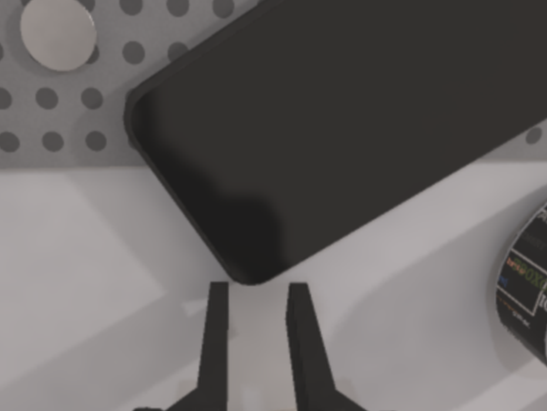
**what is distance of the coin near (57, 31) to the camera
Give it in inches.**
4.5 inches.

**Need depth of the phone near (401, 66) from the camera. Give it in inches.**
5.4 inches.

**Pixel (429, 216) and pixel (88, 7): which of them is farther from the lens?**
Pixel (429, 216).

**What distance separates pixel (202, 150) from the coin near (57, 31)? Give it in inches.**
1.9 inches.

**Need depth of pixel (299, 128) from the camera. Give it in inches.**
5.3 inches.

